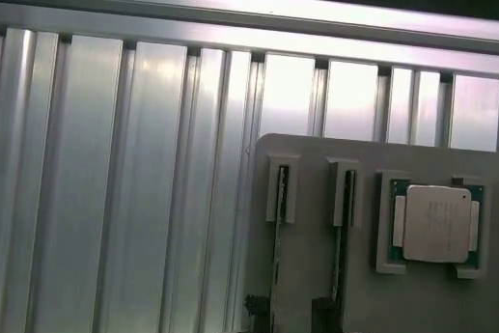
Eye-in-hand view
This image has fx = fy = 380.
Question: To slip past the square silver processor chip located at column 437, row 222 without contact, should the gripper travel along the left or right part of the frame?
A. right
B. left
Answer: B.

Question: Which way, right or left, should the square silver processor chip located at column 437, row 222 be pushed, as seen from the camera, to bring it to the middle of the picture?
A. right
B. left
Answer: B.

